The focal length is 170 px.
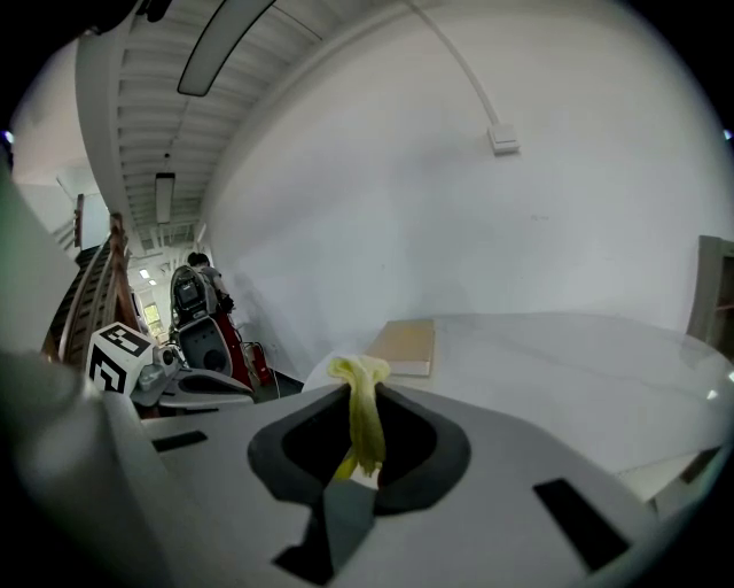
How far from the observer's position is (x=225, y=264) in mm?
1767

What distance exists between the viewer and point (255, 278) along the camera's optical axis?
137.1 cm

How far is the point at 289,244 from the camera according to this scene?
999mm

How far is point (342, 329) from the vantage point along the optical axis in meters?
0.948

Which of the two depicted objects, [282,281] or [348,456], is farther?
[282,281]

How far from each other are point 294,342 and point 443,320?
1128mm

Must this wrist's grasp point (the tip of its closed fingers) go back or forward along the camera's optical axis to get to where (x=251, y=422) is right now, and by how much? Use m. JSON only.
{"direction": "back", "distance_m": 0.055}

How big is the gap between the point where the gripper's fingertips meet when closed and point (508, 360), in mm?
396

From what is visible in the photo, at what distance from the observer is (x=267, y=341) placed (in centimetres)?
157.6

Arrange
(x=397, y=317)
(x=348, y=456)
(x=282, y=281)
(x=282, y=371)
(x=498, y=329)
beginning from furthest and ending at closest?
(x=282, y=371) → (x=282, y=281) → (x=397, y=317) → (x=498, y=329) → (x=348, y=456)

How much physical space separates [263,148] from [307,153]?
0.567 metres

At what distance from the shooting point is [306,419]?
64 mm

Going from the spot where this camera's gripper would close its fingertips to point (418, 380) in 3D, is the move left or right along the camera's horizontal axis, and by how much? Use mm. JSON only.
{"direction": "right", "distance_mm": 117}

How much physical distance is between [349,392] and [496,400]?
30.7 centimetres

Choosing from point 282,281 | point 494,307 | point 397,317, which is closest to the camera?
point 494,307

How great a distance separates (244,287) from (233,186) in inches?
39.98

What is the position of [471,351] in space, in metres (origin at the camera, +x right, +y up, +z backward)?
(0.262, -0.139, -0.380)

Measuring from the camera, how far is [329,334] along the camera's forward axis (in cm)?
102.2

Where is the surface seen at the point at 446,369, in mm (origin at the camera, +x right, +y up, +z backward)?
(180, -164, -350)

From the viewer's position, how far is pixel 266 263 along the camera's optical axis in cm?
120.2

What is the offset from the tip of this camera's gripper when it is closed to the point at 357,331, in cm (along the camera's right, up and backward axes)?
(-4.0, -13.3, -78.9)

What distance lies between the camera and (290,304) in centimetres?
116.1

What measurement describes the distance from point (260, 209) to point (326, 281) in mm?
811

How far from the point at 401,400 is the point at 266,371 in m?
2.058

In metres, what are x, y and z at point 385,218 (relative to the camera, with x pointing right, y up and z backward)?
(0.078, 0.306, -0.652)

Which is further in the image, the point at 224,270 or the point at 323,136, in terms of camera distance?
the point at 224,270

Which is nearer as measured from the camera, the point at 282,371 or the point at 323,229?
the point at 323,229
